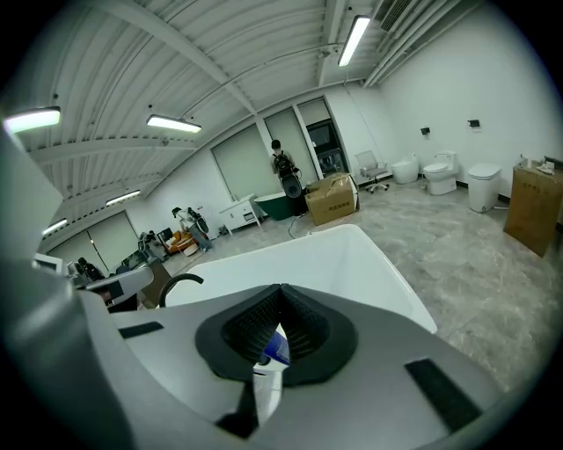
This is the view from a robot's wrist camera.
### From where this photo was taken, how far away is point (378,249)?
49 centimetres.

### Work out how far point (300,135) is from point (187,249).
445 centimetres.

### Of point (300,135) and point (165,255), which is a longer way from the camera?
Point (165,255).

### From this vantage point, how far off is point (187,249)?
344 centimetres.

### Find the distance between point (313,159) and point (227,158).
241 centimetres.

